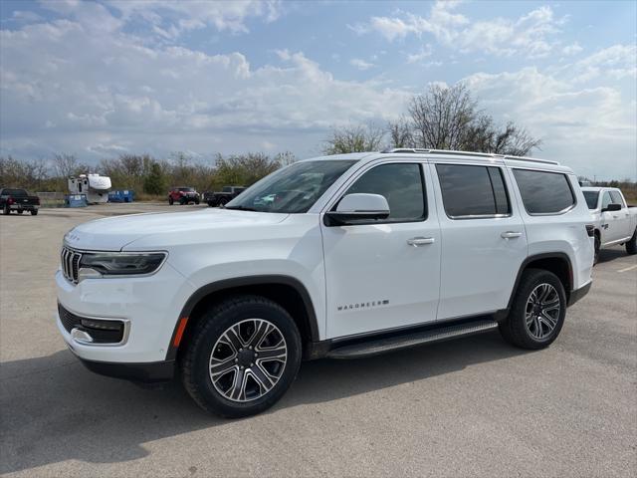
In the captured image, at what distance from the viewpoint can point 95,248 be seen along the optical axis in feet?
10.0

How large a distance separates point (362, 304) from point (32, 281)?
277 inches

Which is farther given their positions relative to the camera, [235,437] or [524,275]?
[524,275]

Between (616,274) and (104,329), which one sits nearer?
(104,329)

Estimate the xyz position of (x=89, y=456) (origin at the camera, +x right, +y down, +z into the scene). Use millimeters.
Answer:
(-1402, 1329, 2908)

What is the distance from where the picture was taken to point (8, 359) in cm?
452

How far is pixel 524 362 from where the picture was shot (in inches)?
179

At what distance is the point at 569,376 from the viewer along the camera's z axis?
421 centimetres

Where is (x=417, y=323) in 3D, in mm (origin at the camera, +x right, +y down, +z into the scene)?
(840, 714, 4039)

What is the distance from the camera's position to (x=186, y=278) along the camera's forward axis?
9.99ft

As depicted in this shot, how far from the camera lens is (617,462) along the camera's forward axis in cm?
289

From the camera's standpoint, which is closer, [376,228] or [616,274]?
[376,228]

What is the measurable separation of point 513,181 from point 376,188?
1706 mm

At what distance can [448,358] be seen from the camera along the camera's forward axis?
465 cm

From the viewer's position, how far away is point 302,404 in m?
3.64

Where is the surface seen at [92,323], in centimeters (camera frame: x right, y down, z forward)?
(-144, 54, 303)

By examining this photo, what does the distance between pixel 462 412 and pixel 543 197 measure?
2623mm

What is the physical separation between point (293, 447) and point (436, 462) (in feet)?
2.91

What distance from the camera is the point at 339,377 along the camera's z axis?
164 inches

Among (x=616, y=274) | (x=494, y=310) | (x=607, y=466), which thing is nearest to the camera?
(x=607, y=466)

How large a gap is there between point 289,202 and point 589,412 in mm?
2775

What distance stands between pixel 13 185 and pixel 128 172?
15.8 m

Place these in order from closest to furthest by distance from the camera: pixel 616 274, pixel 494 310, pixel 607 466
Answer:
pixel 607 466 < pixel 494 310 < pixel 616 274
